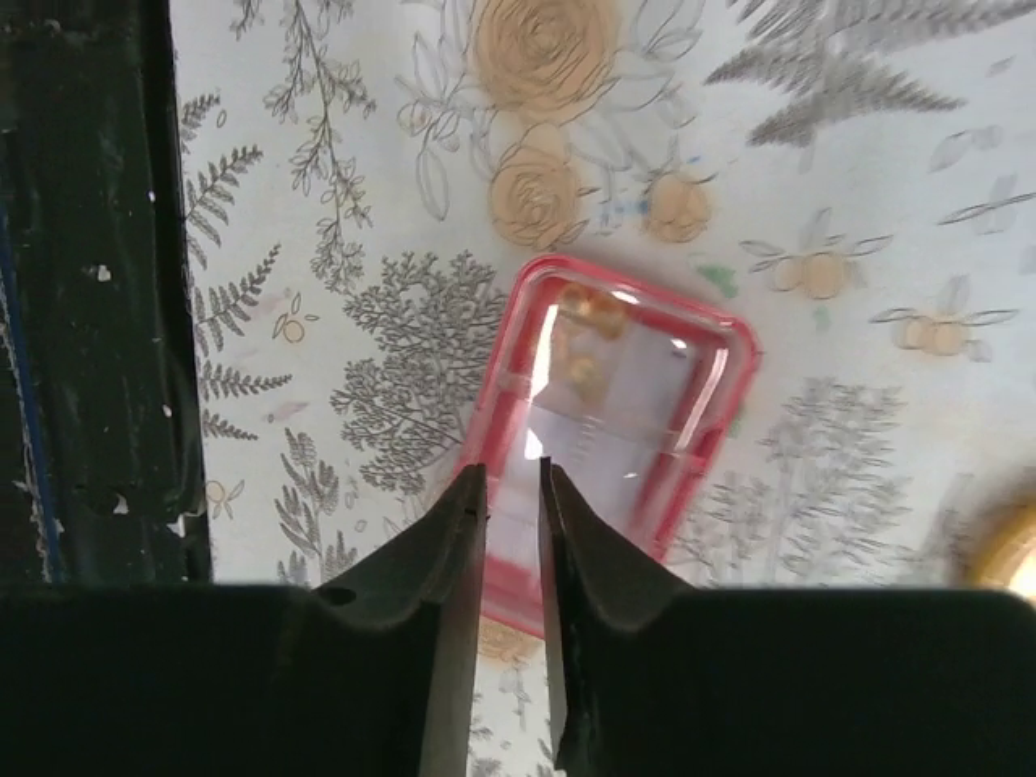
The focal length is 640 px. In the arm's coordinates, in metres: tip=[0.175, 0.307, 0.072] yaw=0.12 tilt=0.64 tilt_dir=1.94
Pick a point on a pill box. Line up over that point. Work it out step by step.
Pill box: pixel (617, 376)
Spot straight below the gripper: (543, 418)
Gap right in the image ≈ 0.022 m
Gap up in the image ≈ 0.014 m
Image right, in the arm's axes = (cos(yaw), sin(yaw)) = (cos(0.12), sin(0.12)) = (0.993, 0.120)
Image up, in the arm's axes = (-sin(yaw), cos(yaw)) = (-0.120, 0.993)
Move = gap right × image right + gap up × image up = 0.022 × (0.993, 0.120) + 0.014 × (-0.120, 0.993) = (0.020, 0.017) m
New position = tip + move = (0.175, 0.307) + (0.020, 0.017) = (0.195, 0.324) m
Distance to move = √(0.020² + 0.017²) = 0.026 m
Already lined up (within 0.02 m)? 0.026 ≥ 0.02, so no
